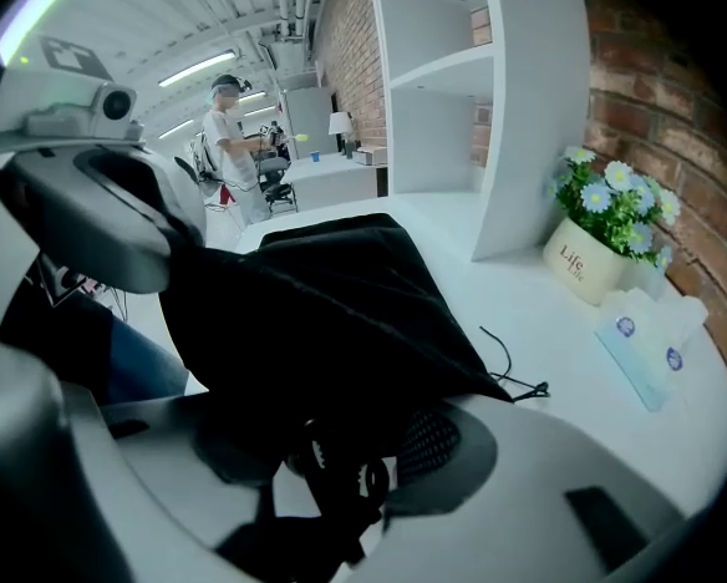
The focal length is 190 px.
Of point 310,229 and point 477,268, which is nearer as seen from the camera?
point 477,268

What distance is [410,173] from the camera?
39.1cm

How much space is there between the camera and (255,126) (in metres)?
2.759

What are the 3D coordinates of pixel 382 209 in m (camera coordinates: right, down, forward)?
(0.042, -0.171, 0.375)

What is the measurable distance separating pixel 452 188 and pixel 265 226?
18.77 inches

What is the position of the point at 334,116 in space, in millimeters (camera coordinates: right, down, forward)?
(-206, -1385, 1135)

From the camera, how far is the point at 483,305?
0.193m

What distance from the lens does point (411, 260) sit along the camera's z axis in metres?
0.184

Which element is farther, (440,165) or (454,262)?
(440,165)

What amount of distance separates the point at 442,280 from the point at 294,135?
2.329 m

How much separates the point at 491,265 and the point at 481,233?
5.1 cm

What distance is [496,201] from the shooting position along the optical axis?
18.4 cm

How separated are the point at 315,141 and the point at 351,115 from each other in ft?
2.067

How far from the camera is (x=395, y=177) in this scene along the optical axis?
39.0cm

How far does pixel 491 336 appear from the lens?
166 mm

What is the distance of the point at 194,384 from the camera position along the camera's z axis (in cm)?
13.9

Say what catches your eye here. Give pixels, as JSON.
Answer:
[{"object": "dark dryer", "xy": [323, 500]}]

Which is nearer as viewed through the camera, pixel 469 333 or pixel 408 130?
pixel 469 333
